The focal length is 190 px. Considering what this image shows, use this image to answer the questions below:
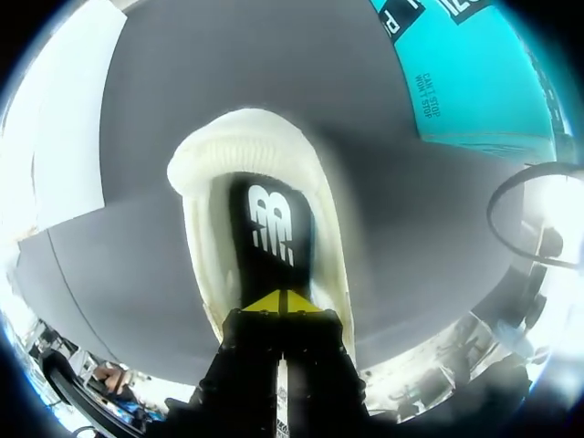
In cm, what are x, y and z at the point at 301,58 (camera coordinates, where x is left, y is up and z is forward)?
(-1.4, 14.9, 13.2)

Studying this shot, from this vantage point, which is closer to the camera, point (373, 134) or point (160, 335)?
point (373, 134)

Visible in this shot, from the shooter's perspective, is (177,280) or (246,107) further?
(177,280)

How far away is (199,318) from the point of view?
191 millimetres

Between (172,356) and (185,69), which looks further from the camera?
(172,356)

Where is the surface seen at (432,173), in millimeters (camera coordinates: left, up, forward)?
(-172, 54, 173)

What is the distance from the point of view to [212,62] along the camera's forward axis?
0.124 meters

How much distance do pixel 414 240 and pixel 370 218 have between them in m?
0.075

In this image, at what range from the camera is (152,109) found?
0.423 ft

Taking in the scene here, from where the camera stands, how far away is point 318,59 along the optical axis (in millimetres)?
133

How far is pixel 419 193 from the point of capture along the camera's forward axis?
0.581ft

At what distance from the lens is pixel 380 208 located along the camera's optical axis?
176 mm

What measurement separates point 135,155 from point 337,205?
203mm

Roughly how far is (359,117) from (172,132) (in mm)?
171

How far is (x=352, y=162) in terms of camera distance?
16.2cm

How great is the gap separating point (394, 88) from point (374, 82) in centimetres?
2.6

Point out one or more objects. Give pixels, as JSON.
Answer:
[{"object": "black insole", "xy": [275, 229]}]

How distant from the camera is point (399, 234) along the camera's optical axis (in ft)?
0.613
